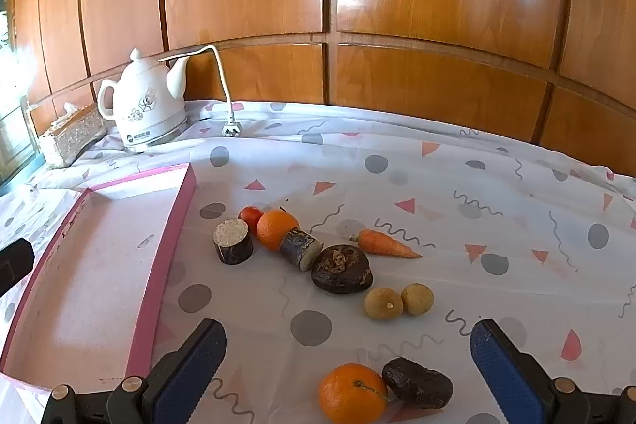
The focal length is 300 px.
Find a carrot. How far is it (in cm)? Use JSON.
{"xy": [376, 242], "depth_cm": 27.2}
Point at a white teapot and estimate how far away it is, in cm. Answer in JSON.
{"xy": [148, 103], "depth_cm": 40.7}
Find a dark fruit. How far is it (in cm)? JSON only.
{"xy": [419, 386], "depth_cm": 15.0}
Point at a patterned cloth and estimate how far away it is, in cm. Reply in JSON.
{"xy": [543, 242], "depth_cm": 29.5}
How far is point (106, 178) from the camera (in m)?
0.370
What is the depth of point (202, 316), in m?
0.212
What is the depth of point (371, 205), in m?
0.335
